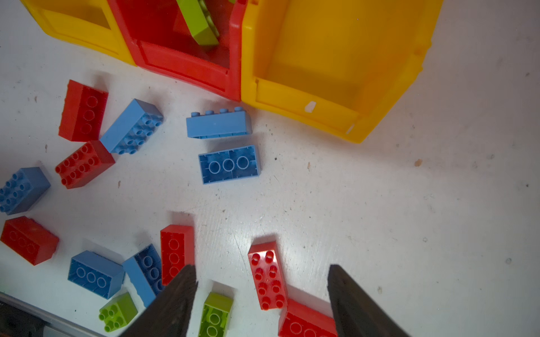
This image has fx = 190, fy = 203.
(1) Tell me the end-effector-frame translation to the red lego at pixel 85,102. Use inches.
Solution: left 8.0, up 2.0 and forward 6.8
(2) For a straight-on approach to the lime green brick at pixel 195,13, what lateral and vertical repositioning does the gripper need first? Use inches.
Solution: left 2.3 and up 5.1
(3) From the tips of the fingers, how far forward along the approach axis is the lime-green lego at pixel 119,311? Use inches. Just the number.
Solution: 3.2
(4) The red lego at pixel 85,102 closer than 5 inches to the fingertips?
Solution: no
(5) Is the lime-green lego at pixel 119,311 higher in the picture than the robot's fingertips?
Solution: no
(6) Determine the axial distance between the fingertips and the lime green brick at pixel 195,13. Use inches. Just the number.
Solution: 6.4
